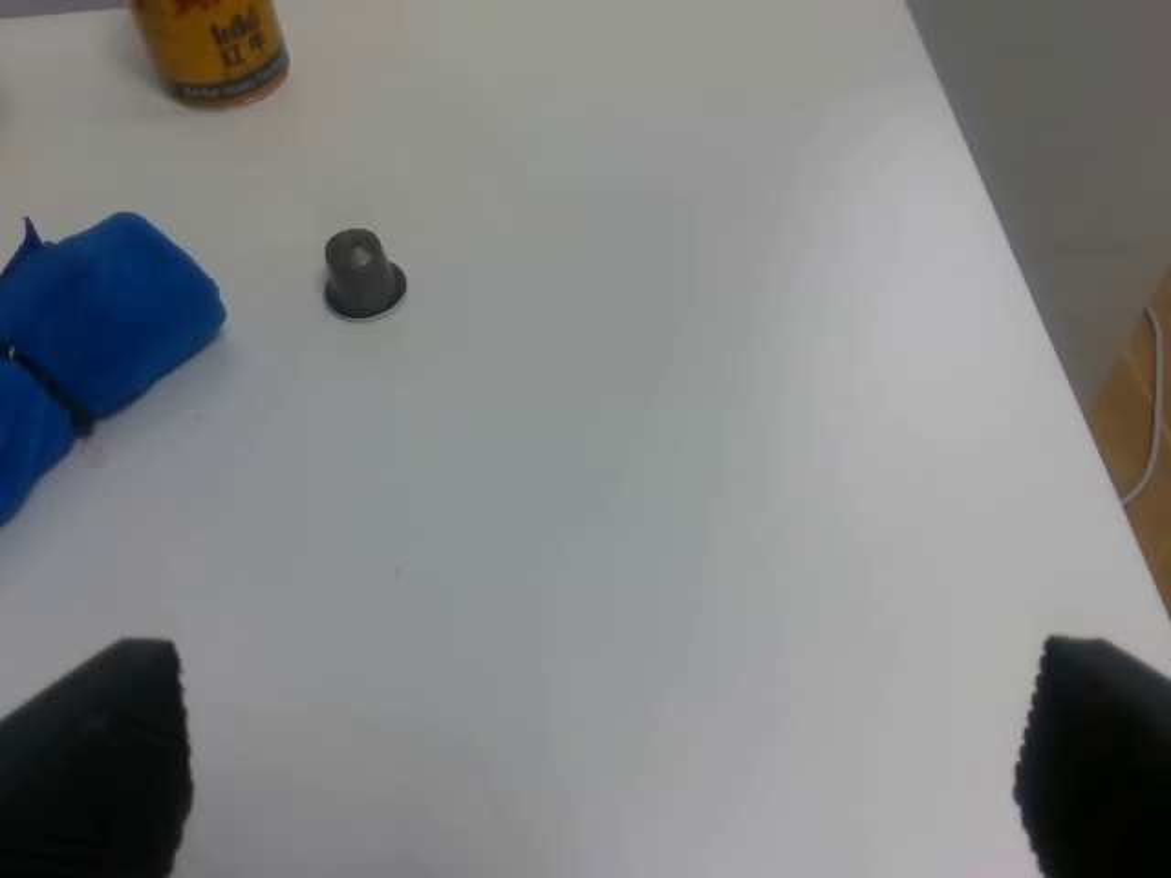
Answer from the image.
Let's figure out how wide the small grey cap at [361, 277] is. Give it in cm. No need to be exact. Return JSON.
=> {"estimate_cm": 3}
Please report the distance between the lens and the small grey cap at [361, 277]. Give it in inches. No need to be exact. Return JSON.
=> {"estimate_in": 18}
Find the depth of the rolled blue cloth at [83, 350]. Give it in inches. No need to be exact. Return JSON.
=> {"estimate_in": 16}
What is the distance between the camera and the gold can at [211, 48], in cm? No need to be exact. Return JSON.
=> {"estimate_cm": 53}
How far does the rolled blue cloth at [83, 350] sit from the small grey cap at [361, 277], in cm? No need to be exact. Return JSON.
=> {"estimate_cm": 11}
